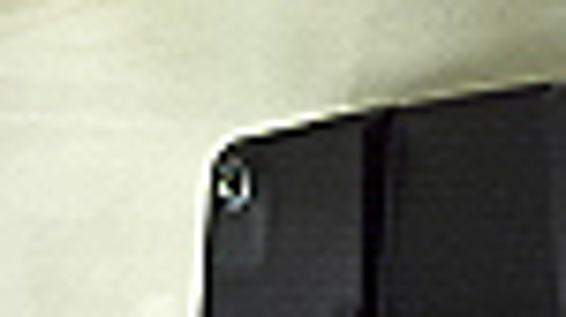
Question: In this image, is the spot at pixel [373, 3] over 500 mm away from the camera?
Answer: Yes.

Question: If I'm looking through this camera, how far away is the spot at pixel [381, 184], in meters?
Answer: 0.69 m.

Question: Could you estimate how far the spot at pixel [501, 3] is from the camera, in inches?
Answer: 34 in.

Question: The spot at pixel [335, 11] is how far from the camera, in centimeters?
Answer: 105 cm.

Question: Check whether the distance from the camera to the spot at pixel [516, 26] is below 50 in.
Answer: Yes.

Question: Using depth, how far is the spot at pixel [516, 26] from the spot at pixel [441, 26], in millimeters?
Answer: 112 mm.

